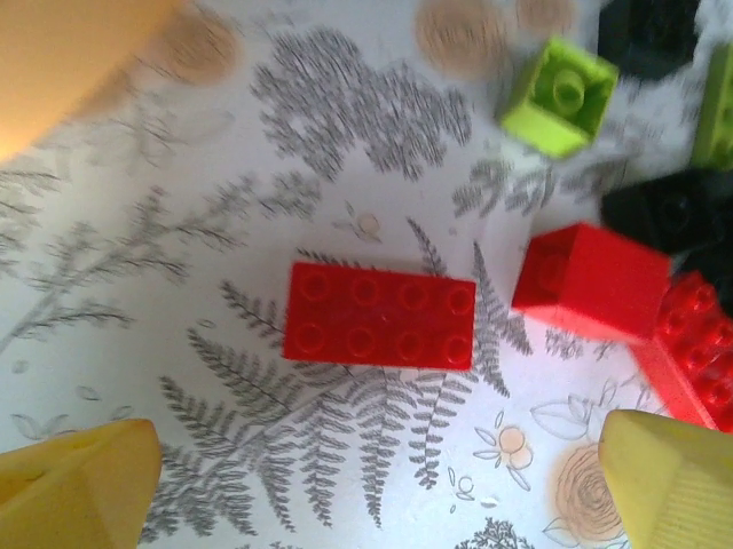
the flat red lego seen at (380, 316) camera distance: 14.6 centimeters.
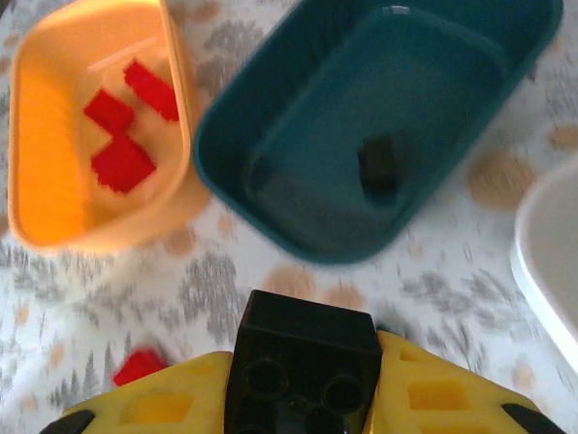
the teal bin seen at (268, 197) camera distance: 30.8 centimeters.
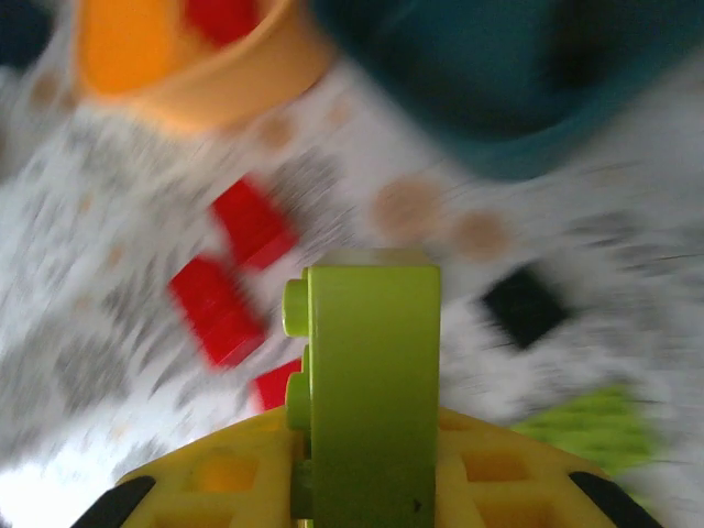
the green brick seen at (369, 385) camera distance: 6.5 centimeters.
